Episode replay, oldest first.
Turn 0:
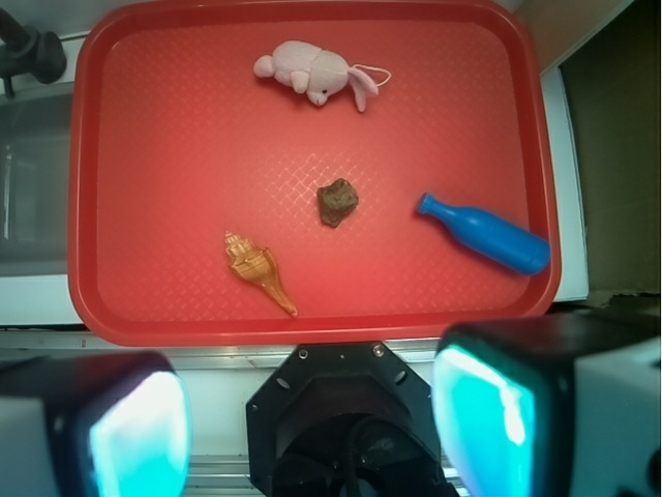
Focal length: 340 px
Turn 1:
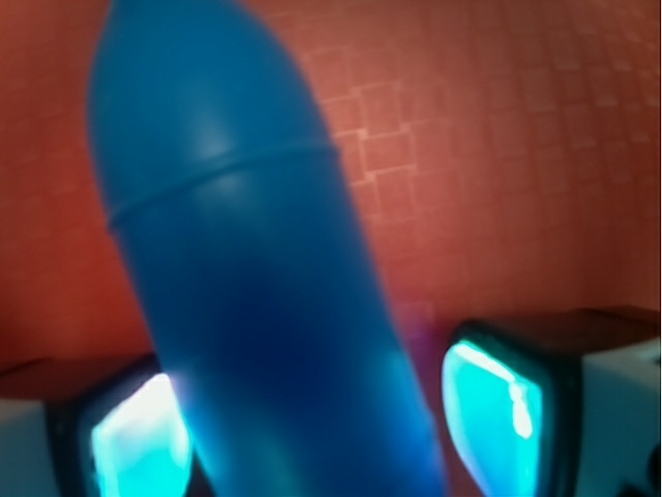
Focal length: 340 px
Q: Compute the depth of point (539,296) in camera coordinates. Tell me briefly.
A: Roughly 8.2 cm.
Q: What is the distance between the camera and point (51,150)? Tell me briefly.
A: Looks like 7.3 cm.
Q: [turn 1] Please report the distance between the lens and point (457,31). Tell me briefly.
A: About 7.7 cm.
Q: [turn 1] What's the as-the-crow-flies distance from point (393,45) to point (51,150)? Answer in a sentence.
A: I get 8.2 cm.
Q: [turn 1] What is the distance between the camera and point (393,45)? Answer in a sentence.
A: It's about 7.6 cm away.
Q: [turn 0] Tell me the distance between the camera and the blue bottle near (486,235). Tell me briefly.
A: Around 28.1 cm.
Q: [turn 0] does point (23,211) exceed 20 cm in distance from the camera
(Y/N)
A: Y
